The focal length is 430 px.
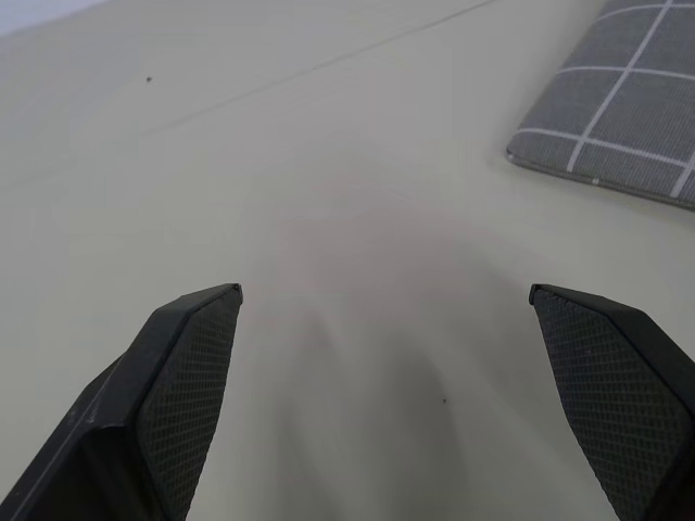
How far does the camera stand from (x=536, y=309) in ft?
0.33

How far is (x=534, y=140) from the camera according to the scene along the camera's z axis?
174 mm

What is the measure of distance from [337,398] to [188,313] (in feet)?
0.23

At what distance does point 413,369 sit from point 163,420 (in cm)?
8.4

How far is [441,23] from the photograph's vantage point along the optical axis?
0.894 feet

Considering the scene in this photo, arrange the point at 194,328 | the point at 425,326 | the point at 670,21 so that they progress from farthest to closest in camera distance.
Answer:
the point at 670,21
the point at 425,326
the point at 194,328

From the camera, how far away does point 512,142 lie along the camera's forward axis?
0.590 feet

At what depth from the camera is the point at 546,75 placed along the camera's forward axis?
209mm

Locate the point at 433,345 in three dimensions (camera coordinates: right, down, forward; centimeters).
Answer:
(2.7, 2.6, 13.4)

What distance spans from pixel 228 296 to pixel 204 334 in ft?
0.06

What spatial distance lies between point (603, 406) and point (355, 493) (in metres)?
0.07

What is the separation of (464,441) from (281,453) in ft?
0.17

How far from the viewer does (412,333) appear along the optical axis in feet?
0.45

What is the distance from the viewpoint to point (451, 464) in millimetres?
112

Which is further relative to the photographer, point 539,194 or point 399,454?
point 539,194

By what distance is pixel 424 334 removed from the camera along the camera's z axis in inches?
5.39

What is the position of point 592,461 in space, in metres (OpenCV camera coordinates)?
(0.044, 0.036, 0.077)

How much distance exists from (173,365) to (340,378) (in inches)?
2.98

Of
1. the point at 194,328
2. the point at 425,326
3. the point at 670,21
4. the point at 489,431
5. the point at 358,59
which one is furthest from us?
the point at 358,59

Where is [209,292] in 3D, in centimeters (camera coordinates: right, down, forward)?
(-3.0, 0.6, 9.4)

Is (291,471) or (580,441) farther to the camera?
(291,471)

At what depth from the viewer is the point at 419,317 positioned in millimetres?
141
